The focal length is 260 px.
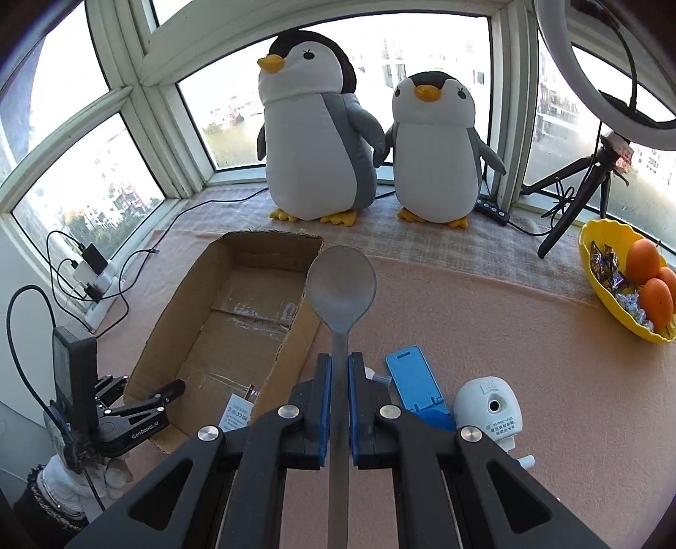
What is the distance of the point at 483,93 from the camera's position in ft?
0.83

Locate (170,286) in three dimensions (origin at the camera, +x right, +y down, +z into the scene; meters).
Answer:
(-0.289, -0.013, 0.382)

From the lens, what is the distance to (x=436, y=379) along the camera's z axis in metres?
0.23

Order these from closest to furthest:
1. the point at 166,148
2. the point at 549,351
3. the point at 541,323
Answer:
1. the point at 549,351
2. the point at 541,323
3. the point at 166,148

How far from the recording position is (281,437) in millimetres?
65

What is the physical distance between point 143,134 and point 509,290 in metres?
0.79

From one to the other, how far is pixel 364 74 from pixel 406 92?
0.13m

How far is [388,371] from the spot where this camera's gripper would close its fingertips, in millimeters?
126

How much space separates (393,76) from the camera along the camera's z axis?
0.28 meters

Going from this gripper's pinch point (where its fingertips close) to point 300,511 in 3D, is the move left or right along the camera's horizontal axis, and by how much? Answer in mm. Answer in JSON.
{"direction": "left", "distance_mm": 36}

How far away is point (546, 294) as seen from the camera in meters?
0.25

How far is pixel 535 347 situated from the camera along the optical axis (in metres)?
0.22

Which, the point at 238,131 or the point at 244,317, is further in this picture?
the point at 238,131

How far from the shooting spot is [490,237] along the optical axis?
0.32 meters

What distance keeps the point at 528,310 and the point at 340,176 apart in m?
0.29

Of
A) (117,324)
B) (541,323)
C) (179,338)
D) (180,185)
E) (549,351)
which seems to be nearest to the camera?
(549,351)

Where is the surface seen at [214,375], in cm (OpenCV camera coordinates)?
(-14.3, 9.2, 26.5)

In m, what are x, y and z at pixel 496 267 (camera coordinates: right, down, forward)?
(0.200, -0.034, 0.289)

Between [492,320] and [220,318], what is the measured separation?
12.78 inches

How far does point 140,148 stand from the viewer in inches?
17.01

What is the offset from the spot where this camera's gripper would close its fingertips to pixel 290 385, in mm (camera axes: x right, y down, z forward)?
(-46, 48, 100)

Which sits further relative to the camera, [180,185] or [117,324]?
[180,185]

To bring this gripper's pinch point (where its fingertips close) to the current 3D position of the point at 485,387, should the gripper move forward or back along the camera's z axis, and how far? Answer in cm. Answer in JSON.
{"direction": "forward", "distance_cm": 4.3}

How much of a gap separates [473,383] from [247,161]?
2.042ft

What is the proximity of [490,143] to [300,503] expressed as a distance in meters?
0.52

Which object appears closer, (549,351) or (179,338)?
(549,351)

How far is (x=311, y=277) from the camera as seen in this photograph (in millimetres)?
144
